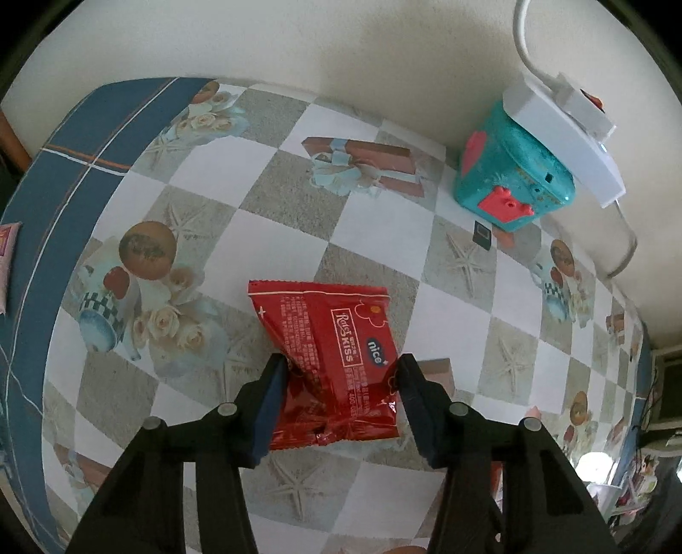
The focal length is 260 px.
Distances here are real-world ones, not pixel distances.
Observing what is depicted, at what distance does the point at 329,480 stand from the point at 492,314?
0.537 feet

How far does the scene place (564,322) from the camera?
0.193m

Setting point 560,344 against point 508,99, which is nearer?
point 508,99

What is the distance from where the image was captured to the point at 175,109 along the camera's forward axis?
16.8cm

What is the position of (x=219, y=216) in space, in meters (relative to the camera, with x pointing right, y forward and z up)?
(-0.080, 0.155, 0.051)

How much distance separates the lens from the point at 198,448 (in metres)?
0.056

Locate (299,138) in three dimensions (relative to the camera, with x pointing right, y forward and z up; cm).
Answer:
(-3.2, 18.2, 12.4)

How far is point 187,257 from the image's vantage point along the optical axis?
0.144 m

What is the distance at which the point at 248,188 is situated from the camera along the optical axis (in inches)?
6.44

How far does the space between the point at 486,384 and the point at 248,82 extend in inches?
13.49

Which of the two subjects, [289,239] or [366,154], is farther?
[366,154]

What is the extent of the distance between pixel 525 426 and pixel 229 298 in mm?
156

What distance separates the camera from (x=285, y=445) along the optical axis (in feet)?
0.349

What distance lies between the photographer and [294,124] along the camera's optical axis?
0.603 feet

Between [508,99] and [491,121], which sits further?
[491,121]

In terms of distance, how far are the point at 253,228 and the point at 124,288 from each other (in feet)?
0.325

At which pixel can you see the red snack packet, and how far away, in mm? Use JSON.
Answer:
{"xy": [329, 362], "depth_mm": 109}

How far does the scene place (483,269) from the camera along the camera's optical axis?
0.185 meters
